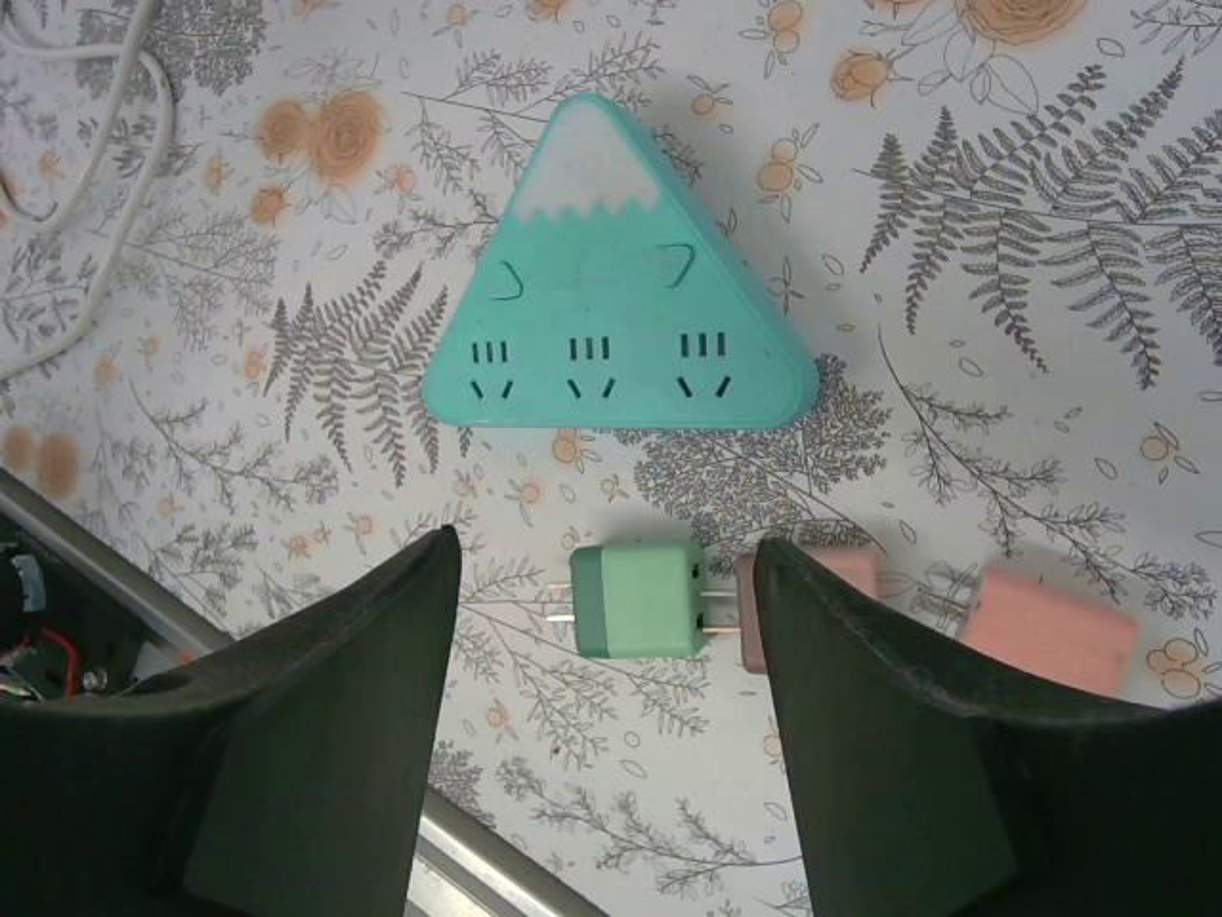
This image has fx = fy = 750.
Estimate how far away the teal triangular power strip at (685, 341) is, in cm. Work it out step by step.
Actual size ≈ 13.0 cm
Endpoints: (488, 243), (810, 403)
Size in pixels = √((810 − 488)² + (403 − 243)²) = 360 px
Depth = focal length × actual size ÷ size in pixels = 750 × 13.0 ÷ 360 = 27.1 cm
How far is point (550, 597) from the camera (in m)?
0.31
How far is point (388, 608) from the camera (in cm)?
10.3
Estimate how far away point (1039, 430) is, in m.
0.24
